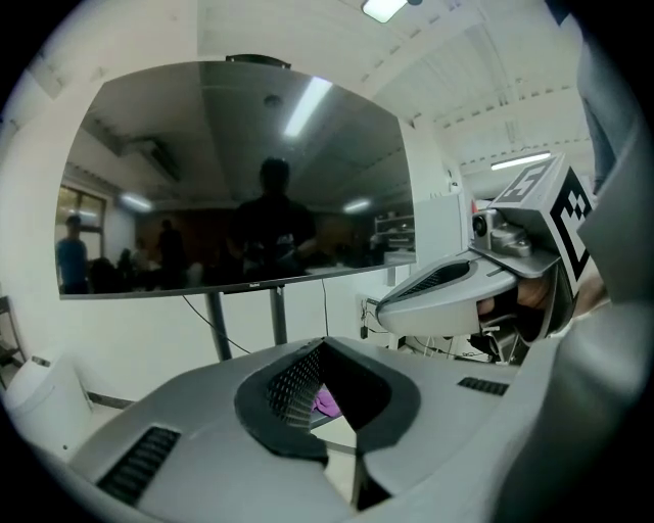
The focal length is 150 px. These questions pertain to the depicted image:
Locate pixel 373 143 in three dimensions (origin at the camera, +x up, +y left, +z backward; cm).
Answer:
(43.8, -17.8, -48.6)

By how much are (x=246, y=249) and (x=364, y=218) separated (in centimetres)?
35.1

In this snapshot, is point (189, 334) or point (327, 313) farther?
point (327, 313)

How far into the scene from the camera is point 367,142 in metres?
0.472

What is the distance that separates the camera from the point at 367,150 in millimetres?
473

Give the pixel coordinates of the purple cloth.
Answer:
(325,401)

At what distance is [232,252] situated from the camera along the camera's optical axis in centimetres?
30.9

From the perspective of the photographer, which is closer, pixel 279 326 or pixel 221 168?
pixel 221 168

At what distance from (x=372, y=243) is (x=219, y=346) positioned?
611 mm

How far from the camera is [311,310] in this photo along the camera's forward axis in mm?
952

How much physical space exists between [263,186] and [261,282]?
0.748ft

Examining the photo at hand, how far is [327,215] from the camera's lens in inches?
16.27

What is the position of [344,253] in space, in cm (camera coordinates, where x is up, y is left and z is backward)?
(1.7, -5.4, -43.8)

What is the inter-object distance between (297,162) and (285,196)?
0.347 feet

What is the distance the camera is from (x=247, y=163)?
31.3 centimetres

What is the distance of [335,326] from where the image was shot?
1.044m

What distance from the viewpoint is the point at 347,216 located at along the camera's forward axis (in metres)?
0.444

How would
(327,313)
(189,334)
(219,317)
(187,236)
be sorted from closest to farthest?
(187,236), (219,317), (189,334), (327,313)
